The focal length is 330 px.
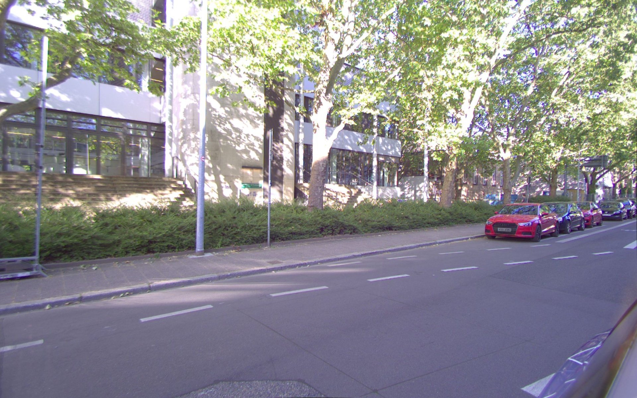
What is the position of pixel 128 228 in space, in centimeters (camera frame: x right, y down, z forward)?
(-431, 75, 763)

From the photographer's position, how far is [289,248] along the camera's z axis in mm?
8950

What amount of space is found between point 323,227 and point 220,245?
12.4 feet

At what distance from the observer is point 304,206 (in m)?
12.1

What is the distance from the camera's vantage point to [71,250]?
21.9 ft

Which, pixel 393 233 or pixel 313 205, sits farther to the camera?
pixel 393 233

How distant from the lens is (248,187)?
1796cm

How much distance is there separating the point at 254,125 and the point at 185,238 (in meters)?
11.1

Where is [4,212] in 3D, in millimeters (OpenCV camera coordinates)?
(-6566, 361, 6988)

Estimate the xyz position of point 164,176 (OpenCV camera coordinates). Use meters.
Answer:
(-7.26, -0.86, 15.95)

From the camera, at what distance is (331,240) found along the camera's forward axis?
10.6m

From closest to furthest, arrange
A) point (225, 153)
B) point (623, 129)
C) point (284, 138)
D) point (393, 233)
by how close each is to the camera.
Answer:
point (393, 233) < point (225, 153) < point (284, 138) < point (623, 129)

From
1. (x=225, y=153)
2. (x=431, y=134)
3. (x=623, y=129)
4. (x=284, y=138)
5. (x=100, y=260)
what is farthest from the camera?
(x=623, y=129)

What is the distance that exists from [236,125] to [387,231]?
971 centimetres

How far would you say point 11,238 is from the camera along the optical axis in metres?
6.18

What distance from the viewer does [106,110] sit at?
702 inches

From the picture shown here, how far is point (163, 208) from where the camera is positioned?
9252 mm

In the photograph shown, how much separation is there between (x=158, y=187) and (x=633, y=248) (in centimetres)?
1743

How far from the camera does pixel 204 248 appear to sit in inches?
320

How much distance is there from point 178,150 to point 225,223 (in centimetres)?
950

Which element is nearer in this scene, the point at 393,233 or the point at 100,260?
the point at 100,260

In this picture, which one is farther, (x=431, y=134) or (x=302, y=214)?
(x=431, y=134)

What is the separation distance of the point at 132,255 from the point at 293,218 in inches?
185
